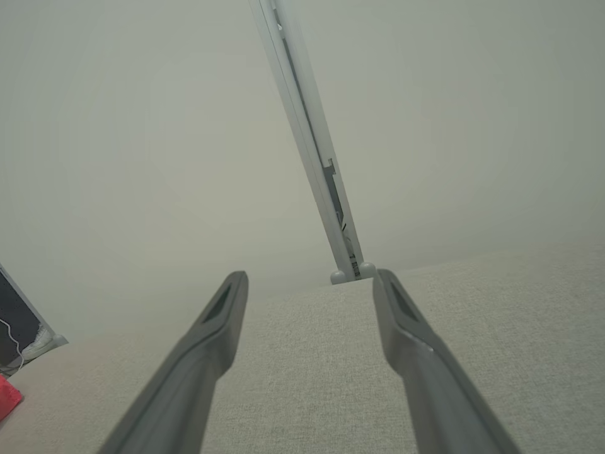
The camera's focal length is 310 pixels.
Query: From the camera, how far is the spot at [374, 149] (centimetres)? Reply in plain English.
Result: In this image, the depth of the spot at [374, 149] is roughly 65.1 cm.
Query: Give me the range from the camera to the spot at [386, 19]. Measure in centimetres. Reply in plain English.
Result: The spot at [386, 19] appears at a camera distance of 56.4 cm.
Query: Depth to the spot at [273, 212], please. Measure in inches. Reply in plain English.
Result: The distance between the lens and the spot at [273, 212] is 28.8 in.
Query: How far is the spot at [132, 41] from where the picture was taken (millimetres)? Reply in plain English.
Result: The distance from the camera to the spot at [132, 41] is 640 mm.
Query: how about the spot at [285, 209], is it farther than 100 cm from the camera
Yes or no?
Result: no
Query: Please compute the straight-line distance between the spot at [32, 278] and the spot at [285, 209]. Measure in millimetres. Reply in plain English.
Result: Taking depth into account, the spot at [32, 278] and the spot at [285, 209] are 819 mm apart.
